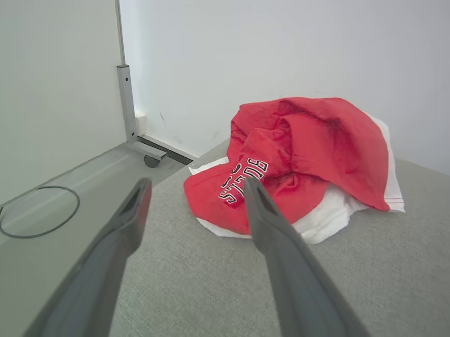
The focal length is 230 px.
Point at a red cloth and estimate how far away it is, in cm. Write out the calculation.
Location: (308, 143)
Edge pixels: (187, 179), (386, 145)
Size in pixels = sqrt((386 - 187)**2 + (179 - 145)**2) = 202 px
Physical size ~ 23.8 cm
Distance = focal length * physical size / size in pixels = 230 * 23.8 / 202 = 27.1 cm
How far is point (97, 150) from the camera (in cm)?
84.2
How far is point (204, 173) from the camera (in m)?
0.293
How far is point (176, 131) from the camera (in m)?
0.921
